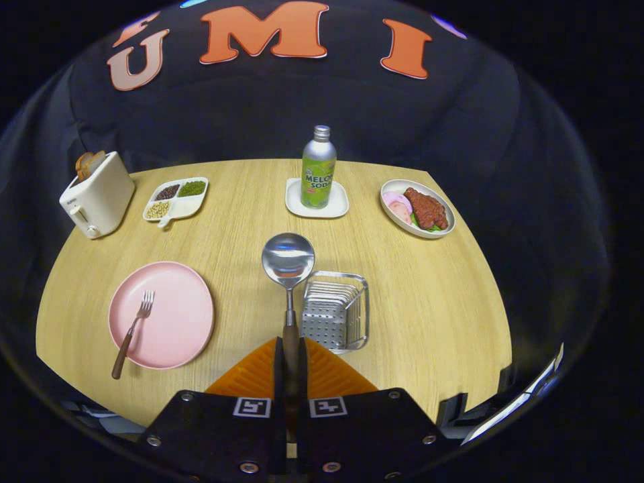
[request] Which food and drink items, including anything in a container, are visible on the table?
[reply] Bread, a bottled drink, small divided portions, and a dish of food
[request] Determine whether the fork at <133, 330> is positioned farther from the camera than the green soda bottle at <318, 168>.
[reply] no
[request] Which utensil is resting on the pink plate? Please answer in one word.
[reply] Fork
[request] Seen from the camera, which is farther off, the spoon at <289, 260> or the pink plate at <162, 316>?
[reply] the pink plate
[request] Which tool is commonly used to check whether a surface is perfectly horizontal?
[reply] A spirit level
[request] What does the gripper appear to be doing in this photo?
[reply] Holding a large metal spoon
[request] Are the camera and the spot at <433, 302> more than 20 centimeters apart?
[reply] yes
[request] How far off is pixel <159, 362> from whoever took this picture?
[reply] 20.6 centimeters
